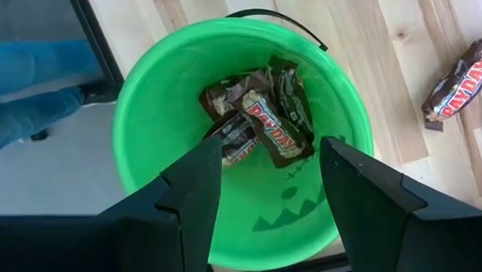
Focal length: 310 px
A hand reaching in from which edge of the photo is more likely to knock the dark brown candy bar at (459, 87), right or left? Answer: right
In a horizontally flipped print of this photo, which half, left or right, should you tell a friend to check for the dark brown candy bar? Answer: left
